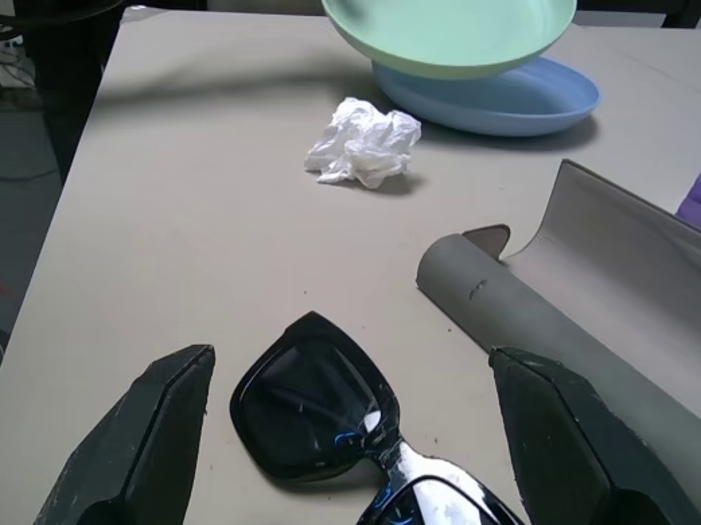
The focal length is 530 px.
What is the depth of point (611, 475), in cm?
7.8
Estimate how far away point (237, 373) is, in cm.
20.4
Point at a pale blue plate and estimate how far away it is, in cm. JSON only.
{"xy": [541, 97], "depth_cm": 44.6}
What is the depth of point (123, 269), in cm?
24.5
